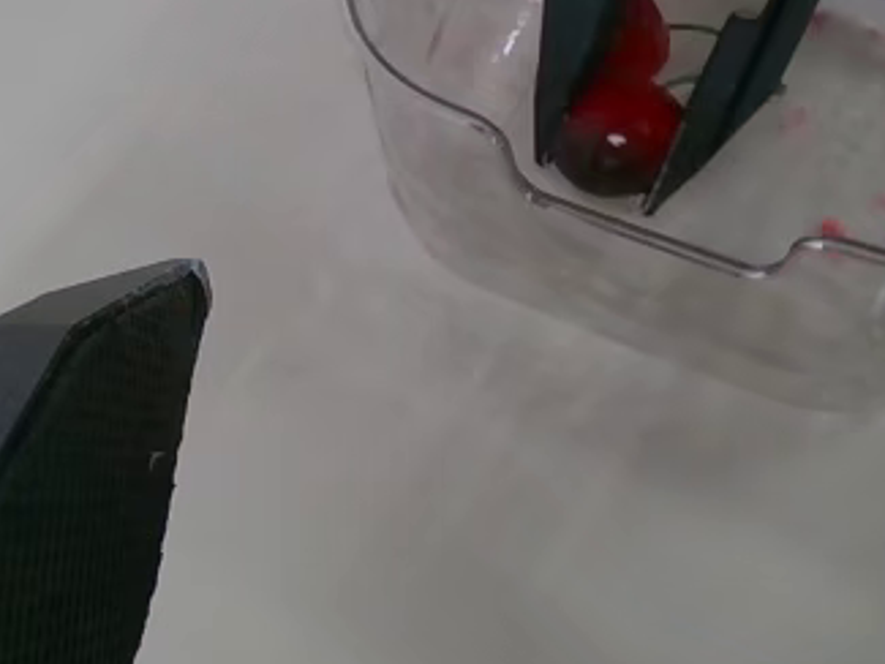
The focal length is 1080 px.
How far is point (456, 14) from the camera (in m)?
0.297
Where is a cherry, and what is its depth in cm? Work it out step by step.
Pixel: (616, 121)
Opposite edges: (589, 192), (643, 83)
Span in the image = √((643 − 589)² + (192 − 83)²) = 122 px
Real span ≈ 2.9 cm
Depth = focal length × real span ÷ span in the image = 1080 × 2.9 ÷ 122 = 25.7 cm
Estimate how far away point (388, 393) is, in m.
0.238
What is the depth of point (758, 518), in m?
0.218
